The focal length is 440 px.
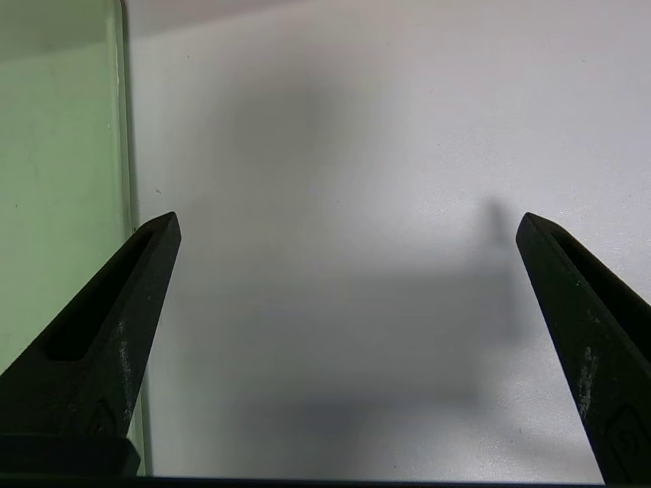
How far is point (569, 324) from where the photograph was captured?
3.94 inches

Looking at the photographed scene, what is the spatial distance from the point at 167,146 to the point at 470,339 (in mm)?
135

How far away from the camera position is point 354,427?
150mm

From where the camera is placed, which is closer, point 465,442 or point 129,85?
point 465,442

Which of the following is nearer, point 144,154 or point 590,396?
point 590,396

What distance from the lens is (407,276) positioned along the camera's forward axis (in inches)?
6.07

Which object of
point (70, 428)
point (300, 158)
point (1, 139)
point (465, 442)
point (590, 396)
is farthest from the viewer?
point (1, 139)

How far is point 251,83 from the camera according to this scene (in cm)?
17.3

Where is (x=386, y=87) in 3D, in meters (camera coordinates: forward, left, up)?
(0.165, -0.022, 0.058)

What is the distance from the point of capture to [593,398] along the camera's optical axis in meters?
0.090

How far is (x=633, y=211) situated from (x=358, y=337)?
0.099 m

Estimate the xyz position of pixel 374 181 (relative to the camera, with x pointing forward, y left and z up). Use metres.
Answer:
(0.160, -0.017, 0.022)

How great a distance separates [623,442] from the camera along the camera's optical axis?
0.080m

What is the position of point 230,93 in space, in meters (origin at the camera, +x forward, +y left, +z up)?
(0.174, 0.038, 0.059)

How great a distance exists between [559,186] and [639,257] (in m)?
0.033

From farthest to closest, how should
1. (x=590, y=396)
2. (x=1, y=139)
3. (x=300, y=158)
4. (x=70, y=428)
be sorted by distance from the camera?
(x=1, y=139) > (x=300, y=158) > (x=590, y=396) > (x=70, y=428)

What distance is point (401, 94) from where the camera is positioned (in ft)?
0.537

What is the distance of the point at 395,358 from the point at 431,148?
75 millimetres

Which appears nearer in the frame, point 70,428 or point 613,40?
point 70,428

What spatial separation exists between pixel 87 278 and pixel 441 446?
0.478 ft

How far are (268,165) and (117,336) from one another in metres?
0.098

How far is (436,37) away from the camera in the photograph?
0.542 feet

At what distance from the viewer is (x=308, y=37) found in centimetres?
17.3
